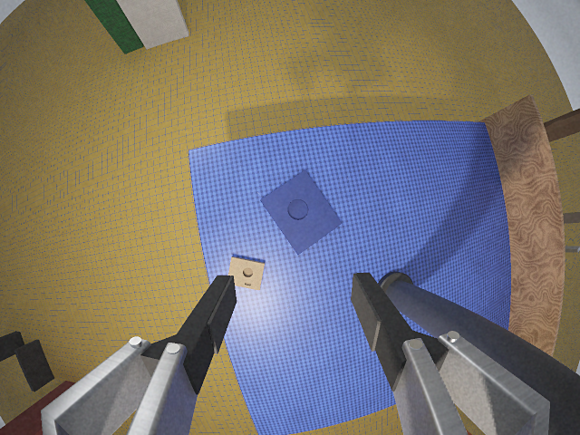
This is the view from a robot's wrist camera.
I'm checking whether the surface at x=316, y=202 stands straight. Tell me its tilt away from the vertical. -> 90°
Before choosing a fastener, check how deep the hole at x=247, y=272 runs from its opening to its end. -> 9mm
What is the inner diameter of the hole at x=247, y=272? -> 19mm
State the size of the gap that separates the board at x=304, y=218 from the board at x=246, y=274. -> 61mm
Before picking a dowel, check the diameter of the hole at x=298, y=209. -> 40mm
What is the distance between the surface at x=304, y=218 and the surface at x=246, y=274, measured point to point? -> 152mm
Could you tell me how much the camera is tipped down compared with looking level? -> 84°
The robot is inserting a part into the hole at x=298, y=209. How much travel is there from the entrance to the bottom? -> 7mm
